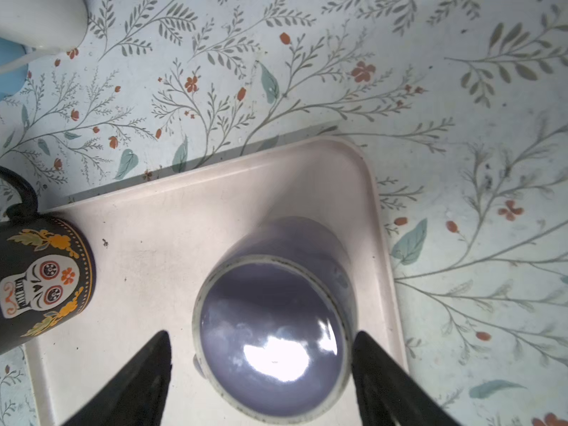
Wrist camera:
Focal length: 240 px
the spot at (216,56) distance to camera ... 192 millimetres
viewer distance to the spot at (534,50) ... 157 millimetres
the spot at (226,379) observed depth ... 108 millimetres
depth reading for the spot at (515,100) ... 161 millimetres
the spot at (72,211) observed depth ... 227 millimetres
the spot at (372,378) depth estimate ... 82 millimetres
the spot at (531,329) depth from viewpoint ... 170 millimetres
